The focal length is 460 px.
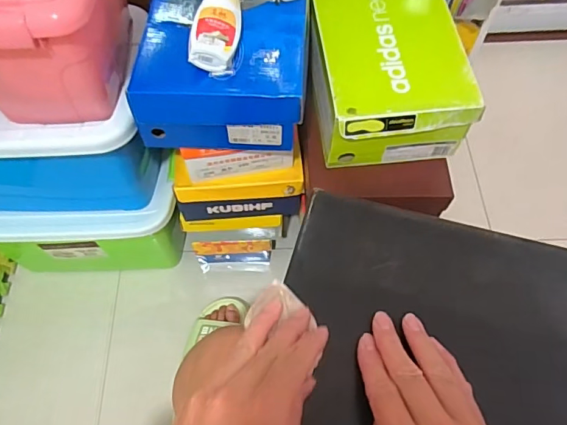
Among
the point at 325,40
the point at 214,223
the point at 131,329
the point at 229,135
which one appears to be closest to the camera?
the point at 229,135

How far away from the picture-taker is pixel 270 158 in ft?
2.288

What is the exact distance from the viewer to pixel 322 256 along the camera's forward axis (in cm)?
33.8

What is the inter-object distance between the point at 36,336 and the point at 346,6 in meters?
0.978

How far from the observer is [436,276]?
331mm

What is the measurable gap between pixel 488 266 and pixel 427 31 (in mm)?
459

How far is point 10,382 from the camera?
1019 mm

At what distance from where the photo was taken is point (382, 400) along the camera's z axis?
26.5cm

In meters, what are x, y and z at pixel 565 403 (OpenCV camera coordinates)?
(0.184, 0.126, 0.298)

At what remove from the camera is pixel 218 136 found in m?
0.610

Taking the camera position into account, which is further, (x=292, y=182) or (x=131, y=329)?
(x=131, y=329)

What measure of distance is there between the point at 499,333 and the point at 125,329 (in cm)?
78.1

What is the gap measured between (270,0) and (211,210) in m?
0.330

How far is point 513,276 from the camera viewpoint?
0.332 meters

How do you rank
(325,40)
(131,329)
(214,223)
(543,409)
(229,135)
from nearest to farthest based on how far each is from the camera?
(543,409) → (229,135) → (325,40) → (214,223) → (131,329)

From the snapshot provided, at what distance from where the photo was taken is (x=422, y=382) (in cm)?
27.3

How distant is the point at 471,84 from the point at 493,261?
368 mm

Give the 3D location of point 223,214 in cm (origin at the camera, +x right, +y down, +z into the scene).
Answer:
(-10.4, 0.6, 79.3)

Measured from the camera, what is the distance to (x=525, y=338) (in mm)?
314

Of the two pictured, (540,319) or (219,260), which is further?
(219,260)

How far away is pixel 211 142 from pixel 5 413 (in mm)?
844

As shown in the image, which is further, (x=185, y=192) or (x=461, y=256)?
(x=185, y=192)

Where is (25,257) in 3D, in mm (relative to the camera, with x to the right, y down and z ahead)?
(-564, 101, 981)
